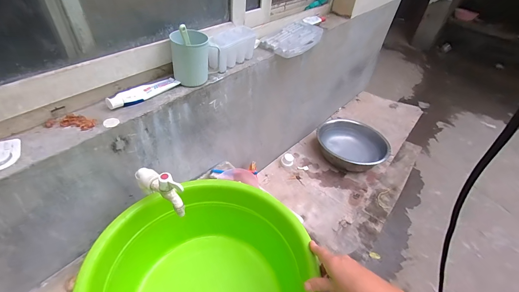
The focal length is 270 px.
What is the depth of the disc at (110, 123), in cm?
52.7
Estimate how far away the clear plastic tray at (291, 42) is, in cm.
93.0
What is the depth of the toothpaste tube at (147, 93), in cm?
59.3
